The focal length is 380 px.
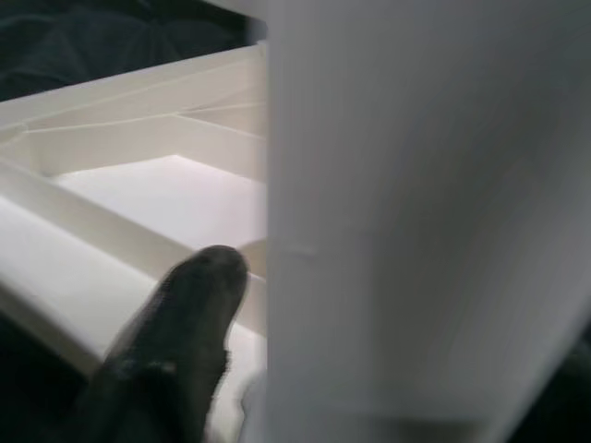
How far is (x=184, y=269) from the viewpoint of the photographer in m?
0.078

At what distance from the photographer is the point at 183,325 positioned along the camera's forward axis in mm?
68

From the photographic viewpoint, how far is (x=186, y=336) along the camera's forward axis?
67 millimetres

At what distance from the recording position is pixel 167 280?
0.076 metres
